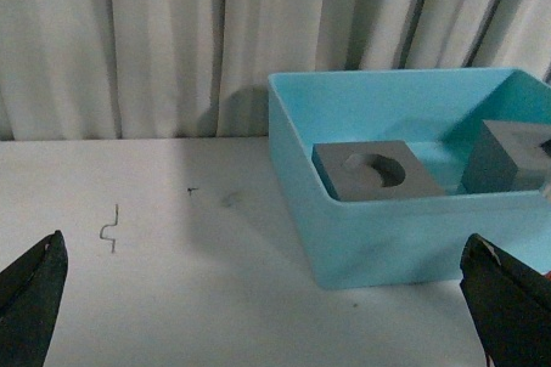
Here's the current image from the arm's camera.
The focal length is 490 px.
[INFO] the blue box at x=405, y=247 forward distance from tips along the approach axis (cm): 21.2
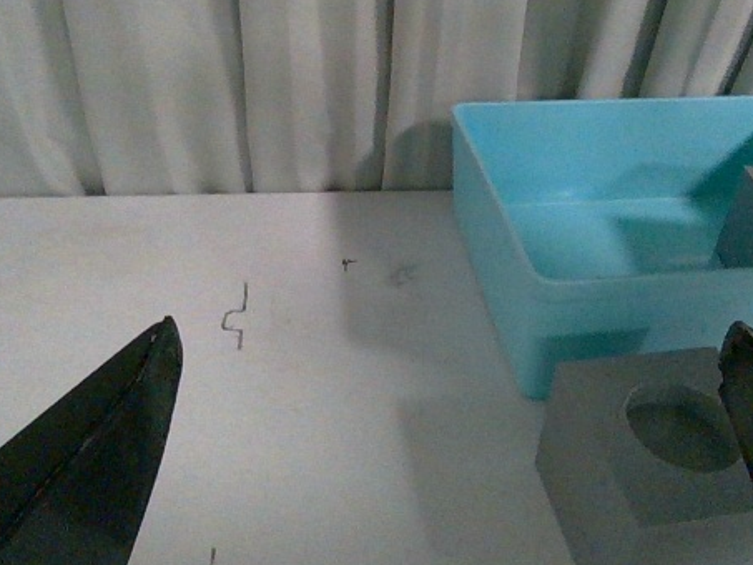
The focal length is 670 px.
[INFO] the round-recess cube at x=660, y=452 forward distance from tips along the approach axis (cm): 12.6
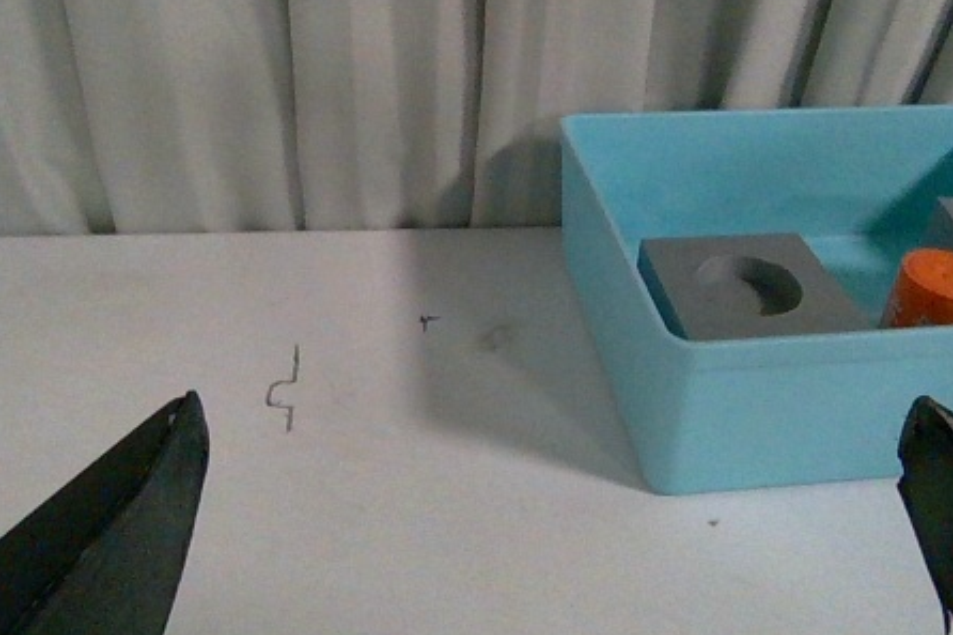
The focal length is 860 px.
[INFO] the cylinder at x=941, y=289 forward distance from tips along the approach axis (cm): 27.2
